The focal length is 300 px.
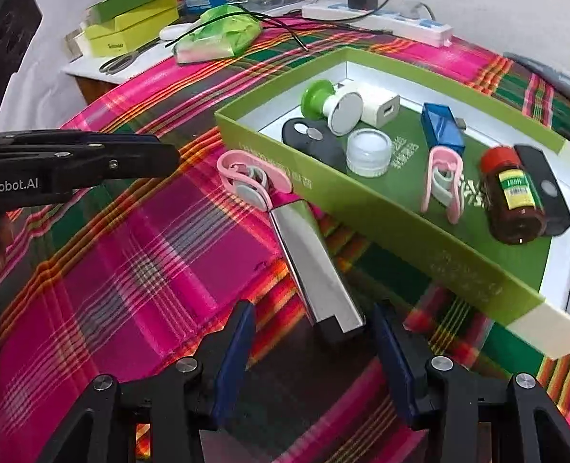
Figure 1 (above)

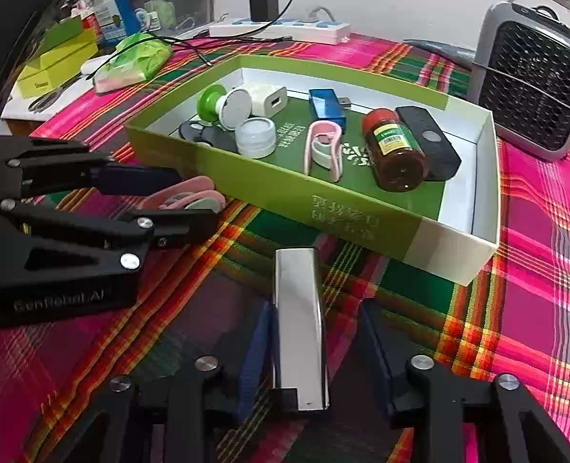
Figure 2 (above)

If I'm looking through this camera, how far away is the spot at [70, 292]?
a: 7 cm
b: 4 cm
a

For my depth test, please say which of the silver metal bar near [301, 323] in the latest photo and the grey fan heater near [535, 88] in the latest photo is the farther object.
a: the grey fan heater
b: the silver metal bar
a

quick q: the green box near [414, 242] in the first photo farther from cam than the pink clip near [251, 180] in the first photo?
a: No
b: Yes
a

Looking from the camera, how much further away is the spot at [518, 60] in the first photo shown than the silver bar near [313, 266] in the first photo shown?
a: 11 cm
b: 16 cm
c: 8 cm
b

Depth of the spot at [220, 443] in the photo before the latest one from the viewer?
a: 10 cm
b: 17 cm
a

